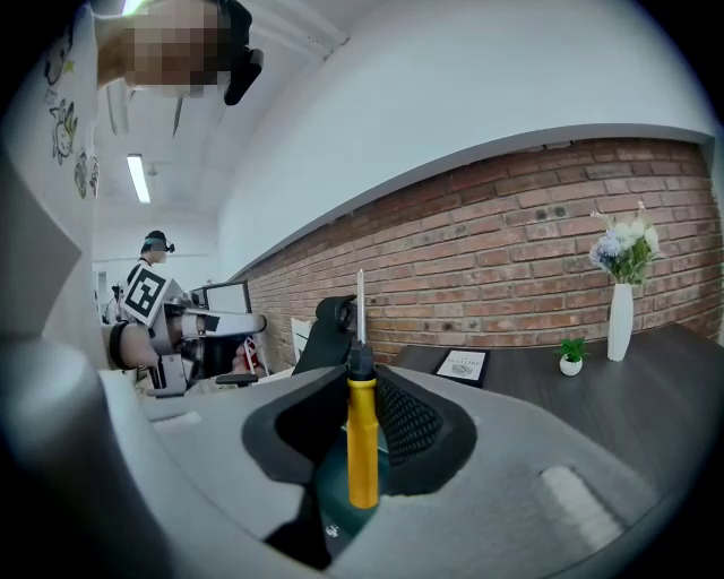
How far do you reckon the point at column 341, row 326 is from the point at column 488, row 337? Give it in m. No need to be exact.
My estimate is 0.56 m.
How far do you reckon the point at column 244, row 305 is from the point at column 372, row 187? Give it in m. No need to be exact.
My estimate is 1.36 m.
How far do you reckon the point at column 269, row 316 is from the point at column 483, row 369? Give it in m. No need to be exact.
My estimate is 1.82 m.
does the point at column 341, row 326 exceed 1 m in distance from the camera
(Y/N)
N
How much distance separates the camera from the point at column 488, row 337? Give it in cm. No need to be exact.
Roughly 52 cm.
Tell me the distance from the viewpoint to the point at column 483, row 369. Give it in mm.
Roughly 403 mm from the viewpoint.
